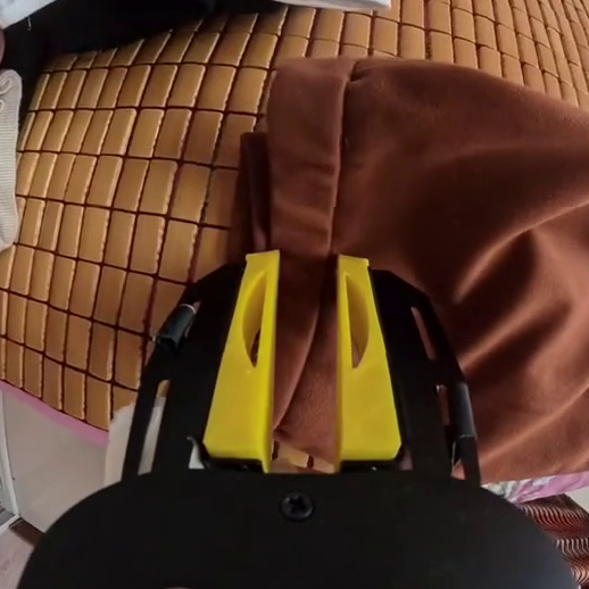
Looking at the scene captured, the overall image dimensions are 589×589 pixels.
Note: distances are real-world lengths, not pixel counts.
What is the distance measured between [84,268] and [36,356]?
0.086 meters

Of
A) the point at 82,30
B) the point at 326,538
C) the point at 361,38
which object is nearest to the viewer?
the point at 326,538

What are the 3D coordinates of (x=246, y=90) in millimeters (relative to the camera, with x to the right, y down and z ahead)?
(-35, -141, 193)

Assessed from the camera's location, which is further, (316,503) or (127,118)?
(127,118)

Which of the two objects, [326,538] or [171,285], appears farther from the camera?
[171,285]

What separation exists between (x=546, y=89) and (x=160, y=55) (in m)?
0.336

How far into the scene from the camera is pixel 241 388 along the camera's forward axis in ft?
0.249

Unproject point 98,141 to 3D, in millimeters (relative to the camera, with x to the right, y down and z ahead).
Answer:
(-150, -110, 197)

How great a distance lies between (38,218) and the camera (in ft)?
0.659

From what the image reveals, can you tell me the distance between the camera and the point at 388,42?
0.628 ft

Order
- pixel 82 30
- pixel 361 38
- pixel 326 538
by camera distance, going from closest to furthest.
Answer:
pixel 326 538, pixel 82 30, pixel 361 38

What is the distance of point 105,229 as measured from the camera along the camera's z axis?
0.653ft

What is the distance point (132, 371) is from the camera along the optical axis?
7.85 inches

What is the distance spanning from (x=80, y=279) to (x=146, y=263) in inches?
2.24

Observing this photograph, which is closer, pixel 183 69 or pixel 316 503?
pixel 316 503

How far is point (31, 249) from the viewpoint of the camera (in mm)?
202

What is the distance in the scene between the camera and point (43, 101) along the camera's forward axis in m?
0.197

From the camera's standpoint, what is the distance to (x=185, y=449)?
0.064 m

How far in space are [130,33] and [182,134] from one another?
0.319 feet

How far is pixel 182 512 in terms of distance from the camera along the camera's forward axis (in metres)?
0.049

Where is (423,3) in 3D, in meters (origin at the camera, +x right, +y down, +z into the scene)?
(0.111, -0.248, 0.188)

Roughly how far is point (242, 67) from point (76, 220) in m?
0.165

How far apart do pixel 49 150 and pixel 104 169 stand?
0.068m
